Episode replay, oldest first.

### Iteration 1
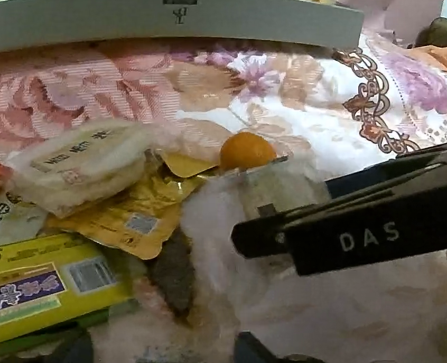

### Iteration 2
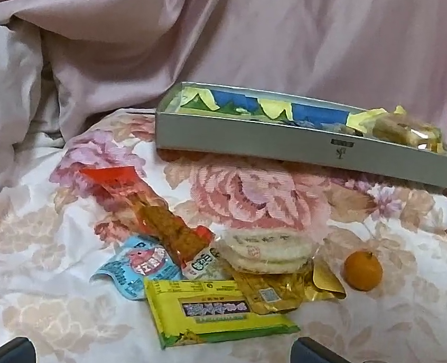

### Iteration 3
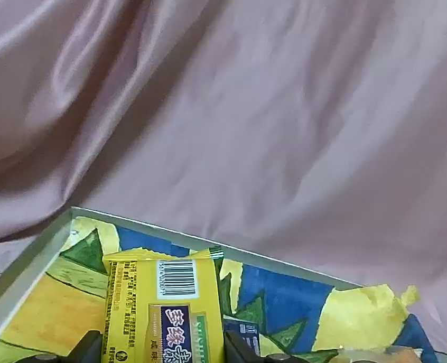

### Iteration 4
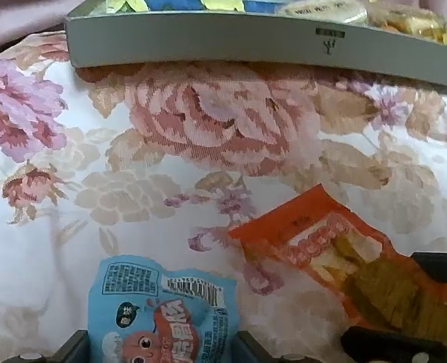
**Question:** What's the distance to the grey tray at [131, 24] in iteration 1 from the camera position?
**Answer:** 9.6 inches.

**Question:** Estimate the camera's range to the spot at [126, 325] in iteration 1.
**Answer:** 6.2 inches.

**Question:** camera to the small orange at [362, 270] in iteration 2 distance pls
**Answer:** 12.8 inches.

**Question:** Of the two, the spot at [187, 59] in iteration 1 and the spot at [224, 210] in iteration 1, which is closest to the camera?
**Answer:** The spot at [224, 210] in iteration 1.

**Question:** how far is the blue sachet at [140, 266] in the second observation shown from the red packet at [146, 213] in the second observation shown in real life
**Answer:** 2.3 inches.

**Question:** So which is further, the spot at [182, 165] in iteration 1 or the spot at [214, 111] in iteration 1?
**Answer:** The spot at [214, 111] in iteration 1.

